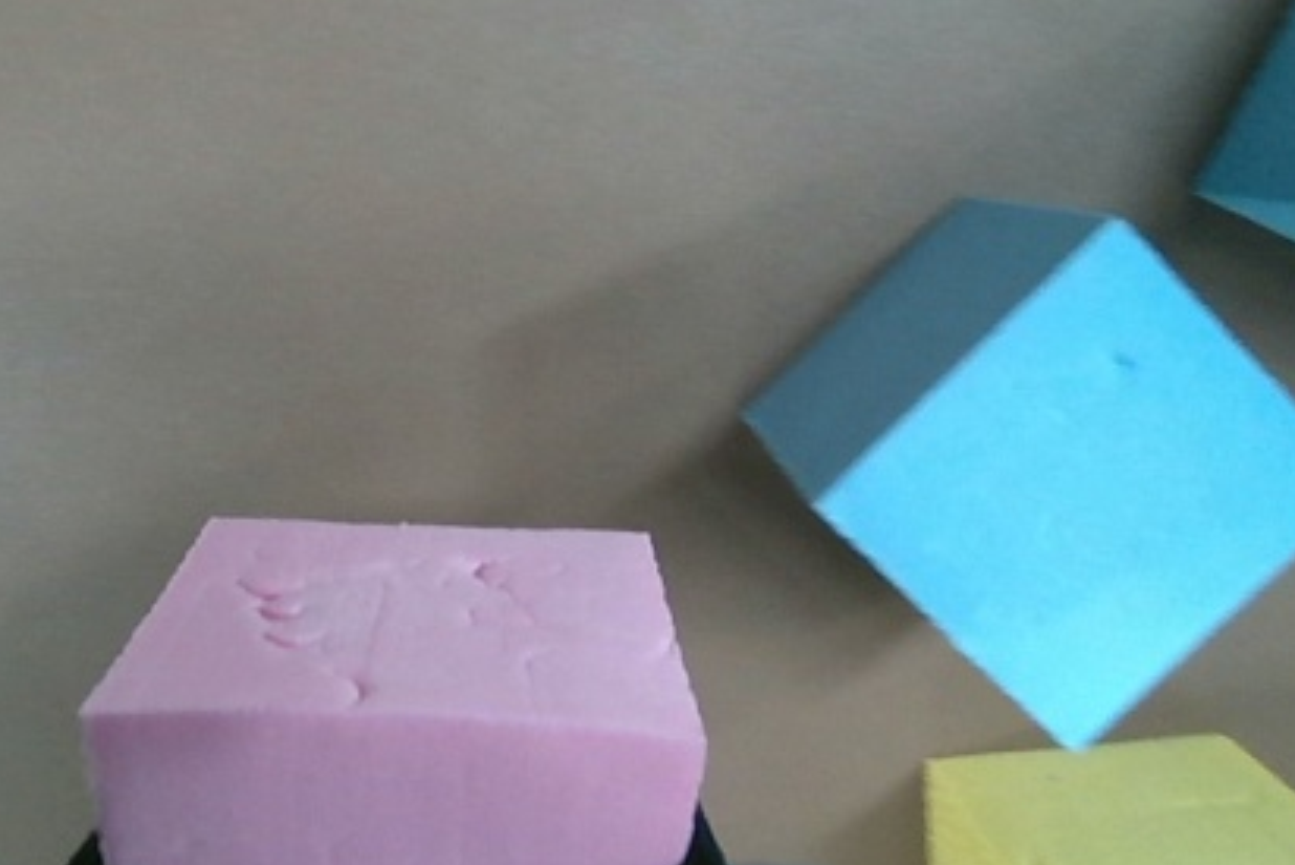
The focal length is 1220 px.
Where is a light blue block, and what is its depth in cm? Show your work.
Pixel: (1038, 435)
Edges: (883, 278), (1225, 620)
Size in pixels = √((1225 - 883)² + (620 - 278)²) = 484 px
Real size ≈ 7.9 cm
Distance from the camera = focal length · real size / size in pixels = 1220 · 7.9 / 484 = 19.9 cm
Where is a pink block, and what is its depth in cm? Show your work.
Pixel: (397, 756)
Edges: (99, 811), (693, 811)
Size in pixels = 693 - 99 = 594 px
Real size ≈ 6.0 cm
Distance from the camera = focal length · real size / size in pixels = 1220 · 6.0 / 594 = 12.3 cm
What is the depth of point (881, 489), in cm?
18.6
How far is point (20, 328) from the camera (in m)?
0.238
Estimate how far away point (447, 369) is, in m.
0.239
